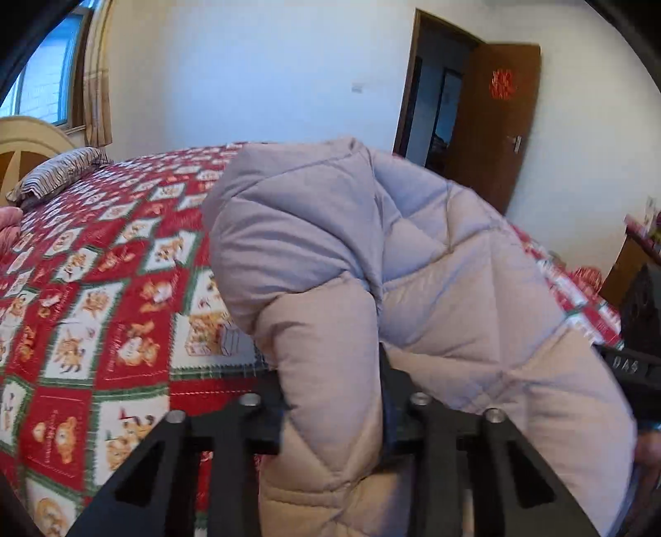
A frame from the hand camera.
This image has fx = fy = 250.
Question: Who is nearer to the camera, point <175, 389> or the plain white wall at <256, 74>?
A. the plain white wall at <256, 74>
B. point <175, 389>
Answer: B. point <175, 389>

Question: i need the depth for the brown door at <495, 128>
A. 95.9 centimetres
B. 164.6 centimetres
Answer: B. 164.6 centimetres

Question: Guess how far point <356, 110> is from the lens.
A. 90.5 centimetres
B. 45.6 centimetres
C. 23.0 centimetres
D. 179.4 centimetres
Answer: D. 179.4 centimetres

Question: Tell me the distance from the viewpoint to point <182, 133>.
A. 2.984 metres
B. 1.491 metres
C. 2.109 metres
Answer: B. 1.491 metres

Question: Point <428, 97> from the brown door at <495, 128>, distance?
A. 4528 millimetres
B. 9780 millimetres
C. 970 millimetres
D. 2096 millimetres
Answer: D. 2096 millimetres

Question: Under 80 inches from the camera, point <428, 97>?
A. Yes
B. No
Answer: B. No

